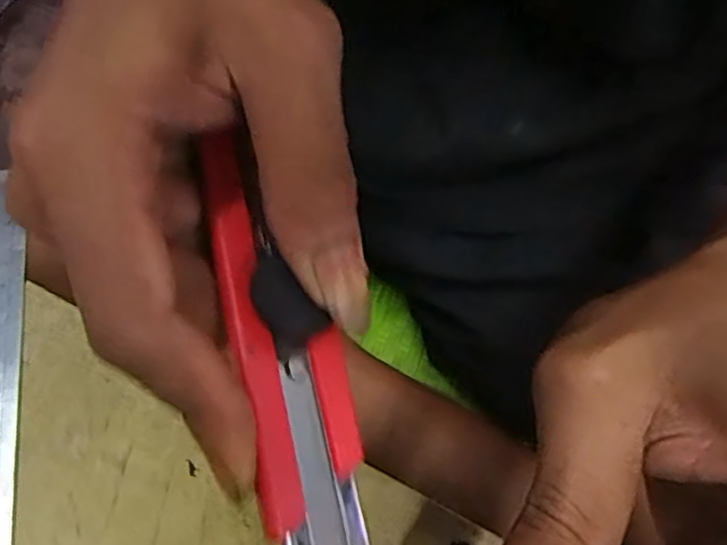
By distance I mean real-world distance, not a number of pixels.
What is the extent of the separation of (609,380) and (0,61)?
132.8 centimetres

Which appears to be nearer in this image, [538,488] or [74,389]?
[538,488]

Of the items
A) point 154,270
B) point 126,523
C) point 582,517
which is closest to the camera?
point 154,270

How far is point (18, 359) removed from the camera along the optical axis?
0.791 feet

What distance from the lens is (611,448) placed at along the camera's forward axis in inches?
6.09

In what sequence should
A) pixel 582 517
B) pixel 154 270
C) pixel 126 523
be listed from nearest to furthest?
pixel 154 270
pixel 582 517
pixel 126 523

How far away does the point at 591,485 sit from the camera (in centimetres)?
15.3

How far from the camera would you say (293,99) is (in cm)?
14.1

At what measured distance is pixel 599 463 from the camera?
0.506ft

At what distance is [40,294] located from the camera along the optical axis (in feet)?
0.830

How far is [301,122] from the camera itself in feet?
0.470

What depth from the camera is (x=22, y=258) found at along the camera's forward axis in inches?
10.12

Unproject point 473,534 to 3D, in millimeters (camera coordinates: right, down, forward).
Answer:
(35, 86, 227)

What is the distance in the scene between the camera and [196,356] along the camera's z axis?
0.132 m

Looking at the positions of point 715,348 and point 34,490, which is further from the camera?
point 34,490

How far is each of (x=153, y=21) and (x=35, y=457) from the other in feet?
0.545

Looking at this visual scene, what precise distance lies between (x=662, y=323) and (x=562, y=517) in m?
0.049

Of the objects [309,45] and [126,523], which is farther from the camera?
[126,523]

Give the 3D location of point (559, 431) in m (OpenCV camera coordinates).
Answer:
(0.043, 0.035, 0.157)

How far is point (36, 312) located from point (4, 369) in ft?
0.080

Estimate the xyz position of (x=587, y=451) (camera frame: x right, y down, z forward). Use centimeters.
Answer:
(4.8, 3.9, 15.4)

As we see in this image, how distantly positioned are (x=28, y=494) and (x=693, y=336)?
20.9 centimetres
